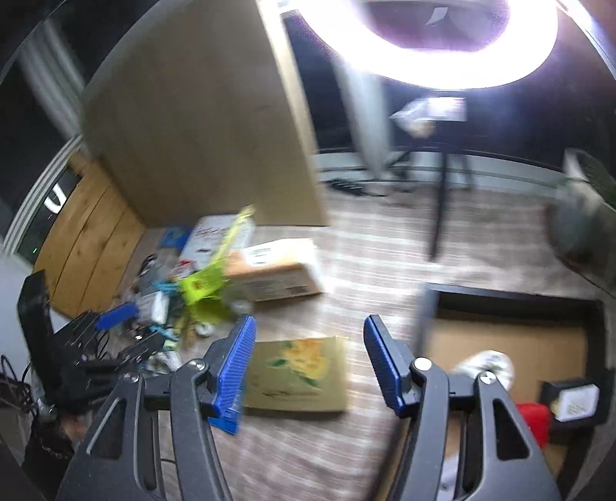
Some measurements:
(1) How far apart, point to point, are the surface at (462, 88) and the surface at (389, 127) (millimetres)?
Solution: Approx. 183 mm
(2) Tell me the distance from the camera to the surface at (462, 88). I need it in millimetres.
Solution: Approx. 151 mm
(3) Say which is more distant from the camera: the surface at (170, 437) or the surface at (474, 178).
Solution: The surface at (474, 178)
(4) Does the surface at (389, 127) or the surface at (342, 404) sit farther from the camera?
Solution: The surface at (389, 127)
